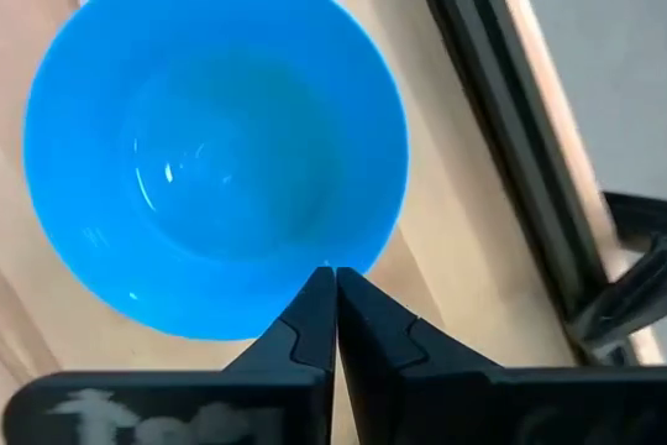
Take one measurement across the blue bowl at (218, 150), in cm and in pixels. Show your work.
True size: about 12.4 cm
Edges: (25, 169), (406, 169)
Apparent size = 406 - 25 = 381 px
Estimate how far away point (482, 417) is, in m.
0.040
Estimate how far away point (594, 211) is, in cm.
17.8
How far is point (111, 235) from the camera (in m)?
0.146
